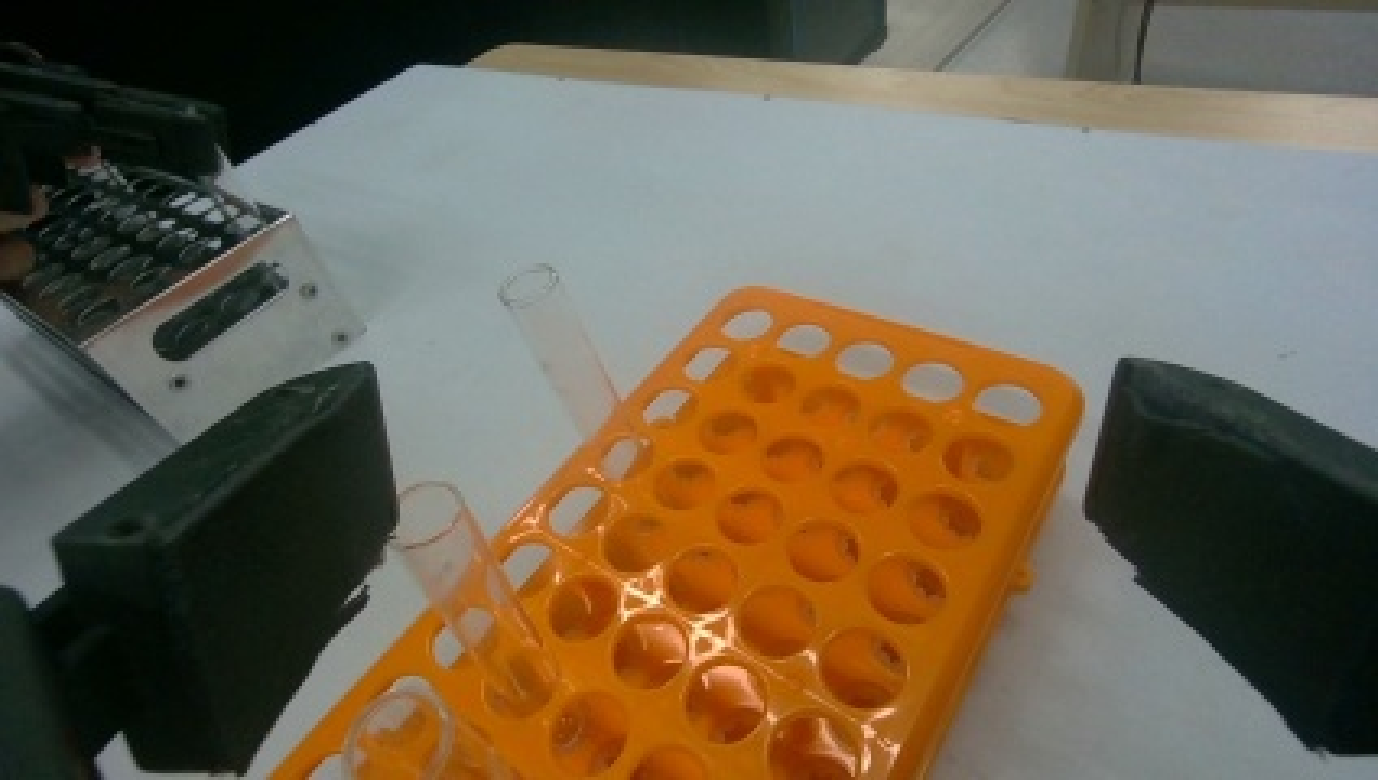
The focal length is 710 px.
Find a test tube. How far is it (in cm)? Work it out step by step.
Location: (534, 294)
Opposite edges: (540, 362), (586, 338)
Span in pixels = sqrt((586 - 540)**2 + (362 - 338)**2) = 52 px
Real span ~ 1.3 cm
Distance = focal length * real span / span in pixels = 710 * 1.3 / 52 = 17.8 cm
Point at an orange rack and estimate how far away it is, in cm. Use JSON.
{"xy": [771, 544], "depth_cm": 18.4}
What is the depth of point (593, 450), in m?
0.216
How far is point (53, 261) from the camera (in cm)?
34.0
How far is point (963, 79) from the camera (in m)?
0.494
